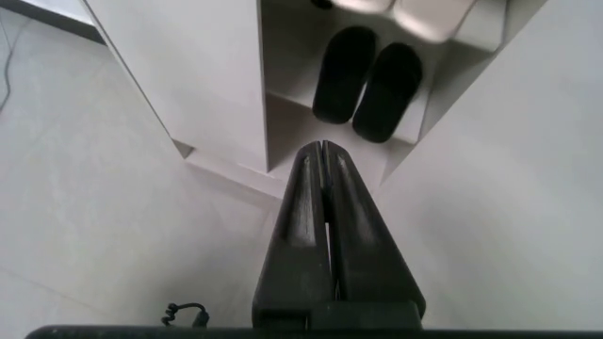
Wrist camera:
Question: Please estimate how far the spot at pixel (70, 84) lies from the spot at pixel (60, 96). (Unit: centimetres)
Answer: 5

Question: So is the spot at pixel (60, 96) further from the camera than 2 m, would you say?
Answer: Nope.

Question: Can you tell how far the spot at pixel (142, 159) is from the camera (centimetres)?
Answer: 95

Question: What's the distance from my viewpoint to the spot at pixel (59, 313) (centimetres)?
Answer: 77

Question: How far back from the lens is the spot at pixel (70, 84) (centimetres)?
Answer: 106

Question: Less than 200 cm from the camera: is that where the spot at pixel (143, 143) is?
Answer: Yep.

